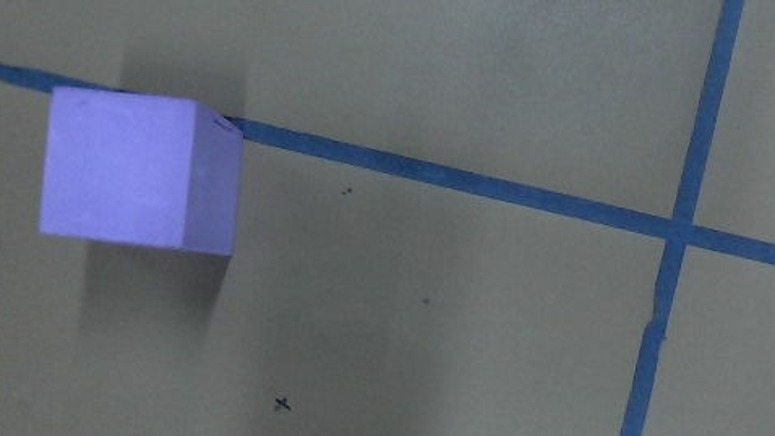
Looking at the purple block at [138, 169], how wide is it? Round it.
8 cm.
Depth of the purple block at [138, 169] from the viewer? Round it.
30 cm.
